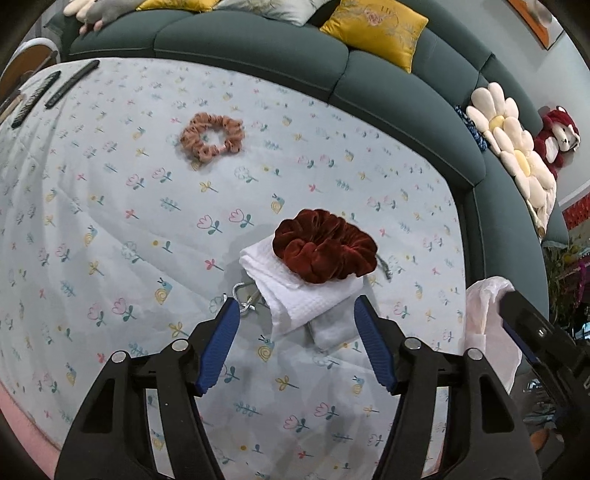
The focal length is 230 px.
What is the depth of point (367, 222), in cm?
25.6
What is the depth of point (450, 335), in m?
0.236
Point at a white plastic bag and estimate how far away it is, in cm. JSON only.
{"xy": [484, 310], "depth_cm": 23.7}
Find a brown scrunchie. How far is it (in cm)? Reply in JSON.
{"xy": [320, 247], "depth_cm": 16.4}
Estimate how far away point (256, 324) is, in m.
0.179
